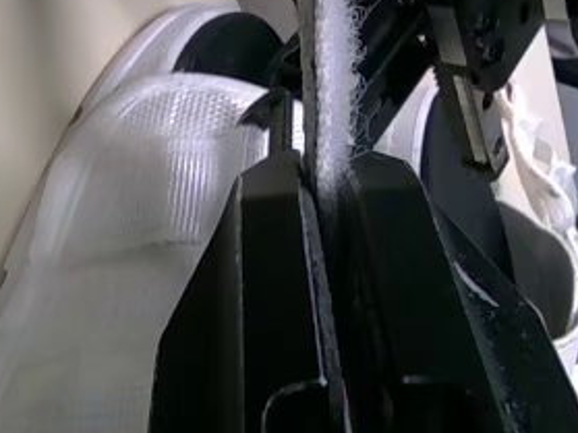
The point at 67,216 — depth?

Roughly 15.1 centimeters.

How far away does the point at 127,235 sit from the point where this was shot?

Roughly 14.4 centimeters.

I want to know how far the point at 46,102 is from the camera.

Roughly 15.9 centimeters.

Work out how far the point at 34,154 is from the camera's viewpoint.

Roughly 15.6 centimeters.

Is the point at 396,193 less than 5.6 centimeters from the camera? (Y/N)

N.

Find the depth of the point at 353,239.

Roughly 7.6 centimeters.

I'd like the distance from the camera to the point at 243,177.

Roughly 8.4 centimeters.

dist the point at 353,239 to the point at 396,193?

Roughly 0.6 centimeters.

